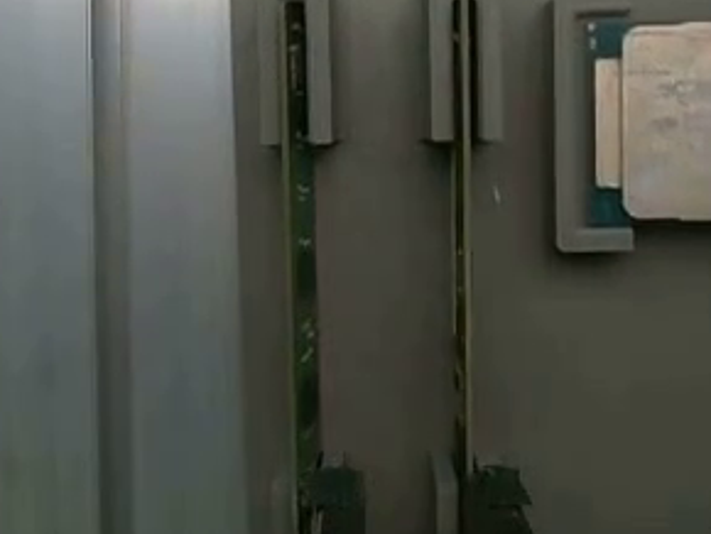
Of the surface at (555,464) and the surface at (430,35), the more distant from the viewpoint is the surface at (555,464).
